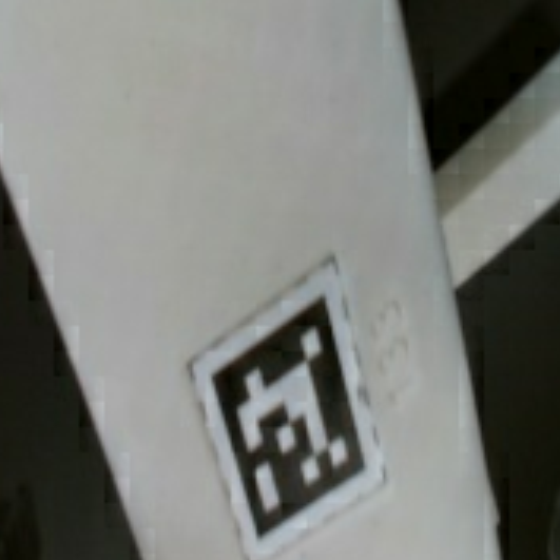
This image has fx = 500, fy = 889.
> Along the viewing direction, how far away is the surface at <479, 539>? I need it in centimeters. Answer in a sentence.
The estimated depth of the surface at <479, 539> from the camera is 8.9 centimeters.
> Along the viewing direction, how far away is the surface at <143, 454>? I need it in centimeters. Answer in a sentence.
The estimated depth of the surface at <143, 454> from the camera is 8.4 centimeters.
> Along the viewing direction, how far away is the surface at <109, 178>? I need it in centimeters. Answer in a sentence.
The estimated depth of the surface at <109, 178> from the camera is 7.4 centimeters.
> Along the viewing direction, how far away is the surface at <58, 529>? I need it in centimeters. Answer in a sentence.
The estimated depth of the surface at <58, 529> from the camera is 29.9 centimeters.
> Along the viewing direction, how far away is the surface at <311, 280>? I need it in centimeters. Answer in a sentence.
The estimated depth of the surface at <311, 280> from the camera is 7.8 centimeters.
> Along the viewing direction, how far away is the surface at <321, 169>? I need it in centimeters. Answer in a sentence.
The estimated depth of the surface at <321, 169> from the camera is 7.4 centimeters.
